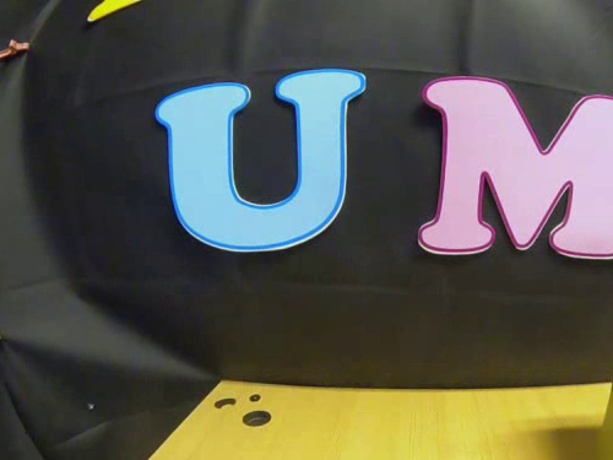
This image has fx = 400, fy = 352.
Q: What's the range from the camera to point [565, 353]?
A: 52.7 cm.
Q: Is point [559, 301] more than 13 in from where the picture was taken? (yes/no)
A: Yes.
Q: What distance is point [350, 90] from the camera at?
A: 51.2 cm.
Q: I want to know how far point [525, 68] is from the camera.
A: 45.8 cm.
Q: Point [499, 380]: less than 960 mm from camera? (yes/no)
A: Yes.
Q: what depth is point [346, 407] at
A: 60.6 cm.
